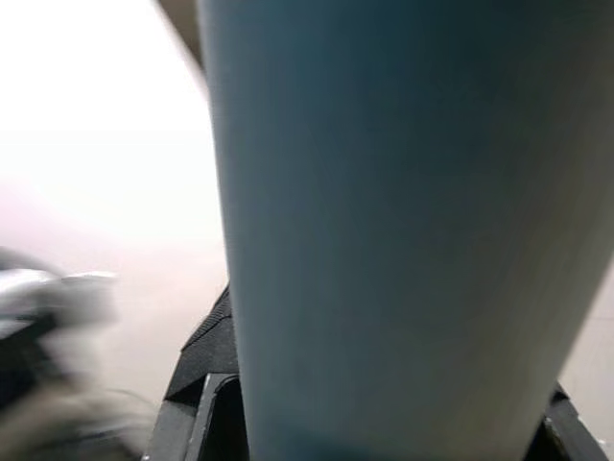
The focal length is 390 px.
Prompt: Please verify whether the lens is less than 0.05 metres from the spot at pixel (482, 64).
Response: Yes.

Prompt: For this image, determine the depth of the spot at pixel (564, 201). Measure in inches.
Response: About 1.8 inches.

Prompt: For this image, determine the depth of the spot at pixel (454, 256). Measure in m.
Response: About 0.045 metres.

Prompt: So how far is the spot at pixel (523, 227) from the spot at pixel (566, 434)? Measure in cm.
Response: About 4.1 centimetres.

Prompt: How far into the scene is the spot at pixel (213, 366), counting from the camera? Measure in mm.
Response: About 67 millimetres.

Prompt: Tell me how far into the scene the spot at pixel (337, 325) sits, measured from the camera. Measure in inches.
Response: About 2.0 inches.

